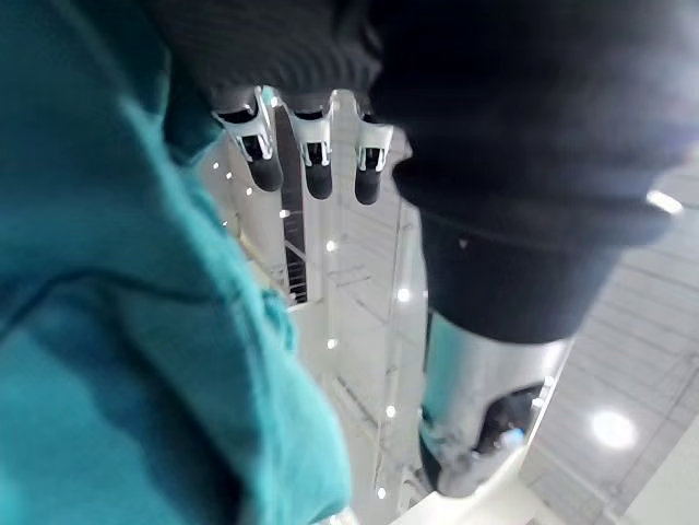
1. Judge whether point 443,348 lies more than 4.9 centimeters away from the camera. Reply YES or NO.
YES
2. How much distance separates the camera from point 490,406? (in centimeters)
The depth is 7.2 centimeters.
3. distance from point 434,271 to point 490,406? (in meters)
0.033 meters
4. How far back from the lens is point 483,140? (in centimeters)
Looks like 4.8 centimeters.
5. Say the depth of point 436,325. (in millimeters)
About 70 millimeters from the camera.
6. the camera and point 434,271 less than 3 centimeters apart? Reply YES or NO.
NO
